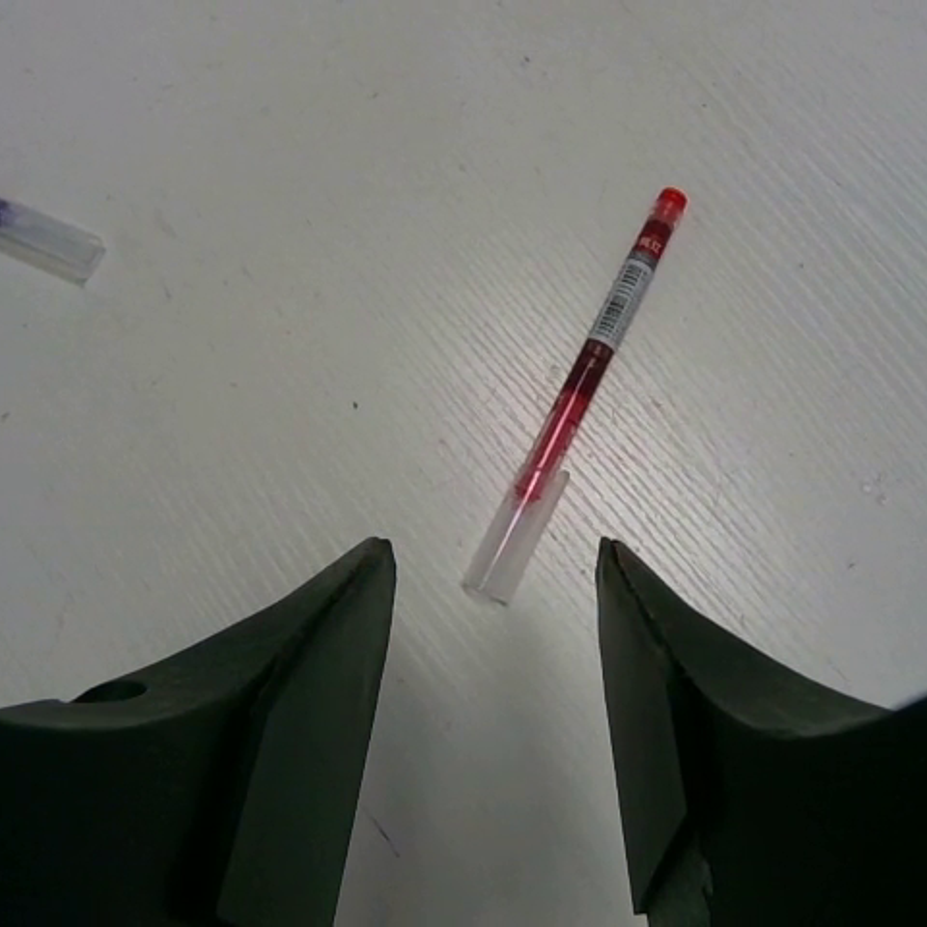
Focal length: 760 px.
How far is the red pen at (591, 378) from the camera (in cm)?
23.9
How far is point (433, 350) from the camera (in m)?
0.238
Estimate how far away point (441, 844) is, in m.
0.211
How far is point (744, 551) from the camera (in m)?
0.227
